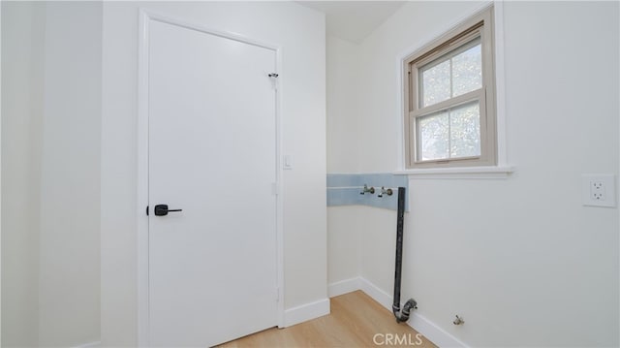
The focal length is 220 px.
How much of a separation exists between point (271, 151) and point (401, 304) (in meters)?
1.66

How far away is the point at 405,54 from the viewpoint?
1.87 metres

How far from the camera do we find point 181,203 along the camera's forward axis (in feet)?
4.80

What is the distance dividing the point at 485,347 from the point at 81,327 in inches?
97.2

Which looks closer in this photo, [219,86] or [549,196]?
[549,196]

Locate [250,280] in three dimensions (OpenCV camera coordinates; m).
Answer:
(-0.45, 0.80, 1.67)

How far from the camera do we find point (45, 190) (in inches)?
52.7

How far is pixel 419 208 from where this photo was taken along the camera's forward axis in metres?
1.72

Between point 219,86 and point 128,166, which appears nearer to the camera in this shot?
point 128,166

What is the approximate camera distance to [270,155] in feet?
5.74

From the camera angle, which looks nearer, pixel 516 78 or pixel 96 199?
pixel 516 78

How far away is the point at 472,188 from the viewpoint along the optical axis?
1.37 m

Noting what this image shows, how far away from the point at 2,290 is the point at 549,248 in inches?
113

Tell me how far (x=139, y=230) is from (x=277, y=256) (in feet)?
3.05

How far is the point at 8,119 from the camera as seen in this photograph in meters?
1.25

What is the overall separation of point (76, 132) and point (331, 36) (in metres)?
2.27

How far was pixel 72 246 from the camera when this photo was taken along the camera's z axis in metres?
1.39

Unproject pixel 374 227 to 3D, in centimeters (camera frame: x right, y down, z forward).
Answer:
(64, 53, 222)

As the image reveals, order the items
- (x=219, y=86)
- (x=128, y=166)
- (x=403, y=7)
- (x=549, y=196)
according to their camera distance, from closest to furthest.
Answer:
(x=549, y=196) < (x=128, y=166) < (x=219, y=86) < (x=403, y=7)

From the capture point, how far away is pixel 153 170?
1.39 metres

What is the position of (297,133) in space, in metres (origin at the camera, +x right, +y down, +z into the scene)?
(-0.10, -0.34, 1.85)

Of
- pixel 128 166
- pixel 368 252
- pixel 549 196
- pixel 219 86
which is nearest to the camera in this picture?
pixel 549 196

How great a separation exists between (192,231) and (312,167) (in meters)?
1.01
